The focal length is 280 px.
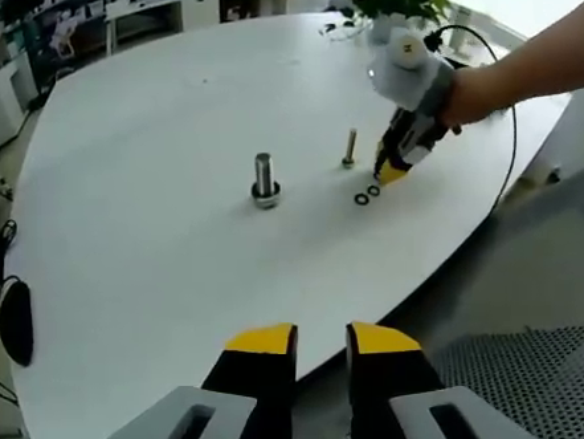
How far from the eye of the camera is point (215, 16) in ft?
7.66

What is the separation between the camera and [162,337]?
241 mm

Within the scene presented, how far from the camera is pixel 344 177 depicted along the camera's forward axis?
380mm

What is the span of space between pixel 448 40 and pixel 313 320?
1.27 m

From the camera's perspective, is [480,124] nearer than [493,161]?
No

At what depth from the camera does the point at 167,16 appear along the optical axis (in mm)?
3506

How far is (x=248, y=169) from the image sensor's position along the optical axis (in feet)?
1.27

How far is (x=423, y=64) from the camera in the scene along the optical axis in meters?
0.21

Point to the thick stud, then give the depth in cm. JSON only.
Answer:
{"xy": [265, 179], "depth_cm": 31.5}

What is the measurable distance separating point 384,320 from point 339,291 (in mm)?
56

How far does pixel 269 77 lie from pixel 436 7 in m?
0.75

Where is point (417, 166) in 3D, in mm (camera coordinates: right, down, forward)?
(195, -81, 399)

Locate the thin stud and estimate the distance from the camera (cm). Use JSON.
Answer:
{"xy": [351, 149], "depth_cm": 36.9}

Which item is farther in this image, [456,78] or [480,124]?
[480,124]

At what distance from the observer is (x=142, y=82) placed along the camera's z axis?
1.943 feet

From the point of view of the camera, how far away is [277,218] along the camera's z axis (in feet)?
1.10

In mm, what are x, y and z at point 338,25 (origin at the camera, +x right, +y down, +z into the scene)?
(180, -807, 961)

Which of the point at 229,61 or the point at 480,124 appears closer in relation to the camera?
the point at 480,124

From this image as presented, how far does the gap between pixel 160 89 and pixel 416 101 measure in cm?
57.1
